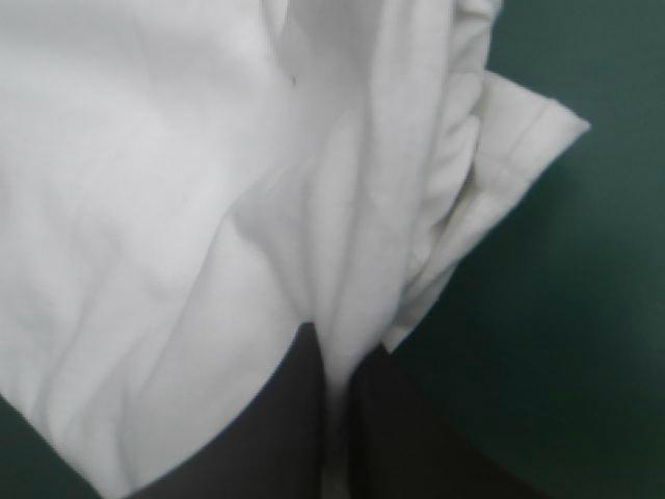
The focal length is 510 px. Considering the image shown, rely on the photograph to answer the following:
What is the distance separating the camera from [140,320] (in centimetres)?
17.6

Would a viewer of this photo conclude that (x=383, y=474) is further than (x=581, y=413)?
No

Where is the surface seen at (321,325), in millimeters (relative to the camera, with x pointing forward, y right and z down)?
(111, -2, 22)

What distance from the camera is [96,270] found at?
0.186 metres

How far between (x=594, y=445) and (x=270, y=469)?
10.5 cm

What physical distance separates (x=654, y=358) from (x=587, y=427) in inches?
0.97

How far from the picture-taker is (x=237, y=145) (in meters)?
0.174

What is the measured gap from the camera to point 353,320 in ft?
0.335

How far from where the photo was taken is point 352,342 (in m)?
0.105

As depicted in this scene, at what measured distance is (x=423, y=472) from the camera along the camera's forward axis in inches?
2.55

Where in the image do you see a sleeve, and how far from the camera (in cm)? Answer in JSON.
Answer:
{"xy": [526, 130], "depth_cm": 12.0}

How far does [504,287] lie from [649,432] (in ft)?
0.160

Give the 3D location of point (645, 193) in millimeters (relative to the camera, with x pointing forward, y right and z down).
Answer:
(129, 78, -8)

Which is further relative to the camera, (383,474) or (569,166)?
(569,166)

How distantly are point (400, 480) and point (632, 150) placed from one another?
0.352 ft

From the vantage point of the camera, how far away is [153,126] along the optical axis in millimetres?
189

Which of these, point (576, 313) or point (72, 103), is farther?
point (72, 103)

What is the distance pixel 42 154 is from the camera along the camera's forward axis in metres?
0.200
